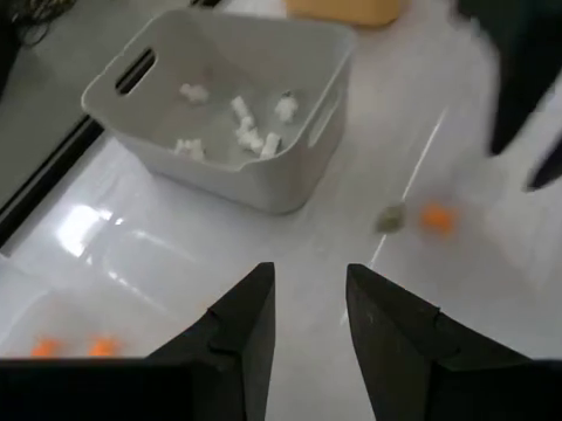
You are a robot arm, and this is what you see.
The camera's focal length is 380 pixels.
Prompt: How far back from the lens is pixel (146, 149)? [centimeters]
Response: 30.5 cm

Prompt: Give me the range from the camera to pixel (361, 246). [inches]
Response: 11.1 in

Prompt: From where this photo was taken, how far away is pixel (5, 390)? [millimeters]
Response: 35 mm

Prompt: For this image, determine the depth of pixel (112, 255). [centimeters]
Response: 32.0 cm

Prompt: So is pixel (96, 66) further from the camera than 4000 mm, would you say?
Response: No

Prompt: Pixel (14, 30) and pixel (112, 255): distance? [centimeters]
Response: 268.1 cm

